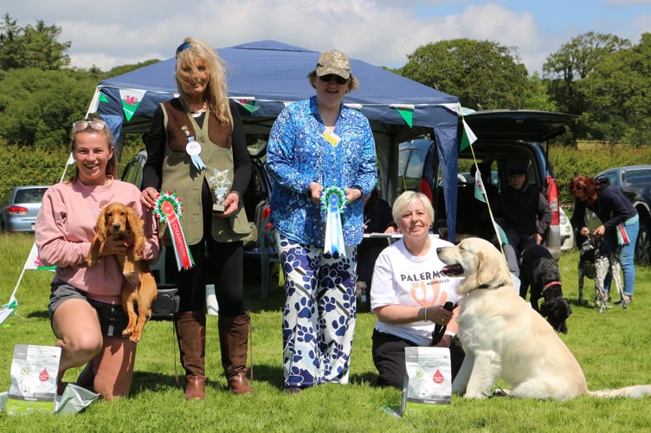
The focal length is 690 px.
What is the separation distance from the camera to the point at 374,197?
26.3 ft

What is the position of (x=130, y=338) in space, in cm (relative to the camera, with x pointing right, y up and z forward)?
(-98, -61, 345)

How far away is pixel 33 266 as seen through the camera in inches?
254

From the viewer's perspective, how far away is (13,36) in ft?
159

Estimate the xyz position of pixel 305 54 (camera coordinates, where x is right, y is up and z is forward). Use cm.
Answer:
(-27, 216, 915)

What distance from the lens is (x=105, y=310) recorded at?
138 inches

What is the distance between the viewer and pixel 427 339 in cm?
394

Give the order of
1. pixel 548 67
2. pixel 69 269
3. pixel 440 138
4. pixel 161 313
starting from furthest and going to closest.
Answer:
1. pixel 548 67
2. pixel 440 138
3. pixel 161 313
4. pixel 69 269

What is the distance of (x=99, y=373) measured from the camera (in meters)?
3.55

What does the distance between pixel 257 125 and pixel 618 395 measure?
21.0 ft

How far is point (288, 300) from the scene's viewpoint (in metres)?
3.81

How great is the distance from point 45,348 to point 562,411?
2.41 meters

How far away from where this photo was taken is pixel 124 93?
6.69m

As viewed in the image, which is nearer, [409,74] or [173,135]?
[173,135]

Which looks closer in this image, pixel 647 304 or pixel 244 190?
pixel 244 190

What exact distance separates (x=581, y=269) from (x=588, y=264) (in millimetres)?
111

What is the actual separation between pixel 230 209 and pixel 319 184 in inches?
20.6

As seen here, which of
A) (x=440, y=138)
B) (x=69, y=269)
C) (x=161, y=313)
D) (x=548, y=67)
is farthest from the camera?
(x=548, y=67)

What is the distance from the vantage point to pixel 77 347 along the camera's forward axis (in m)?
3.27

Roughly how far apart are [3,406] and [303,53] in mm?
6831

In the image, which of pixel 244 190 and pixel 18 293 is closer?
pixel 244 190

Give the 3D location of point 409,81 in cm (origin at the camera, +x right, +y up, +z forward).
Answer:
(97, 157, 802)

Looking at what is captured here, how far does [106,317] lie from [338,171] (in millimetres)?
1450
